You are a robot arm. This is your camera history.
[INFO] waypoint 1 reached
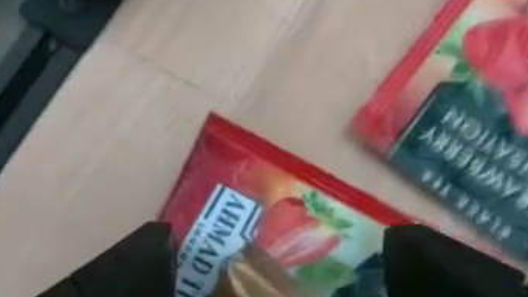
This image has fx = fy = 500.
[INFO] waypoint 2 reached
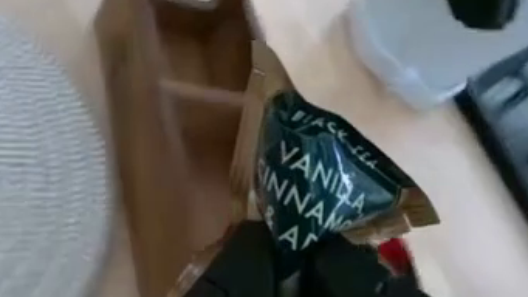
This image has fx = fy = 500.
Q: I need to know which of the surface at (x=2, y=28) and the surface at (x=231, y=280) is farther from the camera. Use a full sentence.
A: Comparing the surface at (x=231, y=280) and the surface at (x=2, y=28), the more distant object is the surface at (x=2, y=28).
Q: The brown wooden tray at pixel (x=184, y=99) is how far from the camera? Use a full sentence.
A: Seen from the camera, the brown wooden tray at pixel (x=184, y=99) lies at a depth of 8.7 in.
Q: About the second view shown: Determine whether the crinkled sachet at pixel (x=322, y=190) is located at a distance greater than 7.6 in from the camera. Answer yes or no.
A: no
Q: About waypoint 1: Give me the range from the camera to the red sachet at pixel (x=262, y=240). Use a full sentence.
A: The red sachet at pixel (x=262, y=240) has a depth from the camera of 4.4 in.
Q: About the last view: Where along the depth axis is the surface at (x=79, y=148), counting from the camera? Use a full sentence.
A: From where the picture was taken, the surface at (x=79, y=148) is about 8.8 in away.
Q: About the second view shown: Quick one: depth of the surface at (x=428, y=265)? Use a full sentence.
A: Measured from the camera, the surface at (x=428, y=265) is 13.8 in away.
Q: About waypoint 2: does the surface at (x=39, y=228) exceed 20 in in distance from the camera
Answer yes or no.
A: no
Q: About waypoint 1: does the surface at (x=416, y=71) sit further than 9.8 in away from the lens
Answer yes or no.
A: no
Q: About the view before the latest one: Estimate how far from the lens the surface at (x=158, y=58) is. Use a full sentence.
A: The depth of the surface at (x=158, y=58) is 5.0 in.
